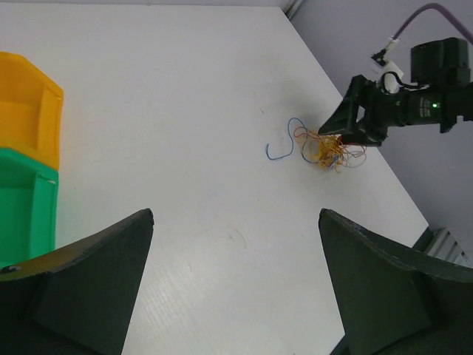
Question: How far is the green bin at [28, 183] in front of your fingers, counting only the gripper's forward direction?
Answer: The green bin at [28, 183]: 0.125m.

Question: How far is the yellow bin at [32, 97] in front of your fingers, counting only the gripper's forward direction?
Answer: The yellow bin at [32, 97]: 0.236m.

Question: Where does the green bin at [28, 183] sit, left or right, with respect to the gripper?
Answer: From what I can see, left.

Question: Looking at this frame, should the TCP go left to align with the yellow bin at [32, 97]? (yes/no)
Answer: Yes.

